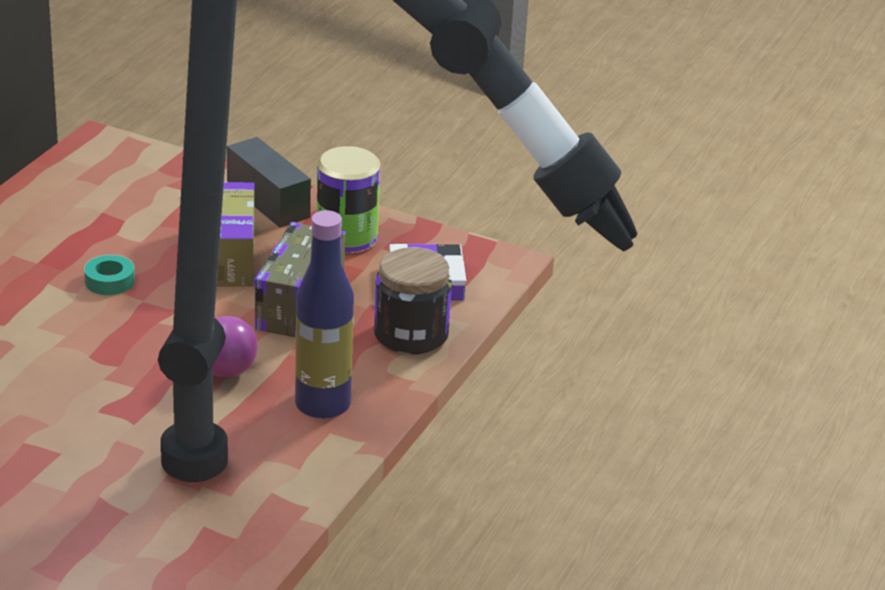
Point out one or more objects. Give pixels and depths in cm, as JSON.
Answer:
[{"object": "can", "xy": [350, 194], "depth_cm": 243.8}, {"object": "bottle", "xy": [324, 325], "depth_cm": 215.2}]

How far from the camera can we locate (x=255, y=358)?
2303 millimetres

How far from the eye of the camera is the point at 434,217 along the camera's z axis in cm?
376.0

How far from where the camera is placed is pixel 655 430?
3261 mm

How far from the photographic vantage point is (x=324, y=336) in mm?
2158

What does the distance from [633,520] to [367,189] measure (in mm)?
862

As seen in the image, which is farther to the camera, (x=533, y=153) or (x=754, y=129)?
(x=754, y=129)

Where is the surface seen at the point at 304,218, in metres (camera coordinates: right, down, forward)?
(-0.168, -0.093, 2.549)

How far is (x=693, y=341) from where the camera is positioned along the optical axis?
11.383 feet

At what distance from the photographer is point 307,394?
2.21 meters

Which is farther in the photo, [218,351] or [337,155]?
[337,155]

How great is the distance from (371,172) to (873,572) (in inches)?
41.39

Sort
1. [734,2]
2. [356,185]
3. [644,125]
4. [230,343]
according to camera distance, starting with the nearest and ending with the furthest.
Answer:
[230,343] < [356,185] < [644,125] < [734,2]

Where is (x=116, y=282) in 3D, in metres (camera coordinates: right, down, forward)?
(-0.373, -0.014, 2.385)

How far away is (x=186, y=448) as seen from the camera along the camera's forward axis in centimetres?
210.7

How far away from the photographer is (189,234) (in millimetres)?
1965

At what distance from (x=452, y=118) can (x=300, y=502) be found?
2.05 meters

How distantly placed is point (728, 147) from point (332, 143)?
0.76 m
